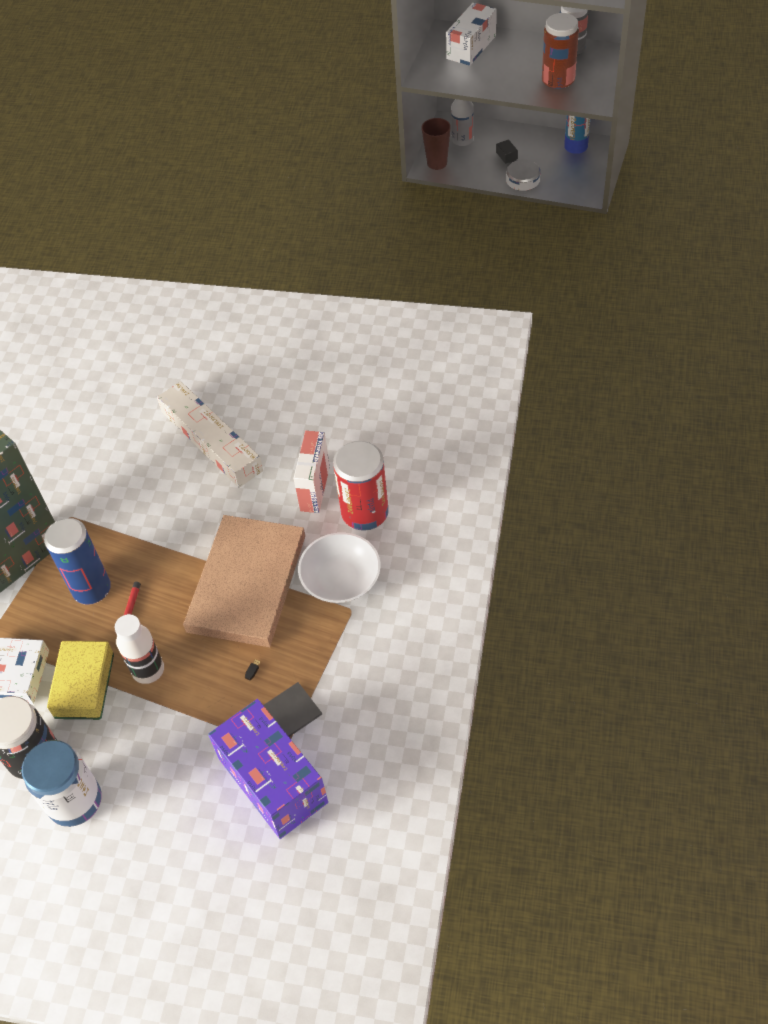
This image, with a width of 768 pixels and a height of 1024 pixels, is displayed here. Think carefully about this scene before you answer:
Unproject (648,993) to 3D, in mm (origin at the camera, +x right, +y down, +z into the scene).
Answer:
(421, 767, 1925)

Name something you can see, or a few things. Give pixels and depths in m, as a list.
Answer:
- box (312, 471): 1.622 m
- jar (20, 732): 1.399 m

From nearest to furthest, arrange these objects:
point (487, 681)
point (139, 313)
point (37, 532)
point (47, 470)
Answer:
1. point (37, 532)
2. point (47, 470)
3. point (139, 313)
4. point (487, 681)

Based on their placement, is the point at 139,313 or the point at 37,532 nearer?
the point at 37,532

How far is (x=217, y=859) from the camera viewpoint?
1404 millimetres

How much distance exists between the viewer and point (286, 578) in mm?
1591

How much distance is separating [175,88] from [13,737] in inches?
96.03

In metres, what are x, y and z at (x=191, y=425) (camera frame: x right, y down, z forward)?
(-0.276, -0.124, 1.736)

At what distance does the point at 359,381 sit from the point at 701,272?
52.48 inches

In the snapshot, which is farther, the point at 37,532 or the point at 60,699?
the point at 37,532

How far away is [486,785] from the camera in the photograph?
2.141 metres

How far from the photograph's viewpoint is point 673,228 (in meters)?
2.919

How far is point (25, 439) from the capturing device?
1.787 metres

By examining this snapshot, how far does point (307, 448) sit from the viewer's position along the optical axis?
5.396ft

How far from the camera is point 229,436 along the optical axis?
1.720m

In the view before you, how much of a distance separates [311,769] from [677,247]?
1.930m

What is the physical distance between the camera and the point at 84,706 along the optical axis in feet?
4.887

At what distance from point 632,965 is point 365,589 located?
847 mm
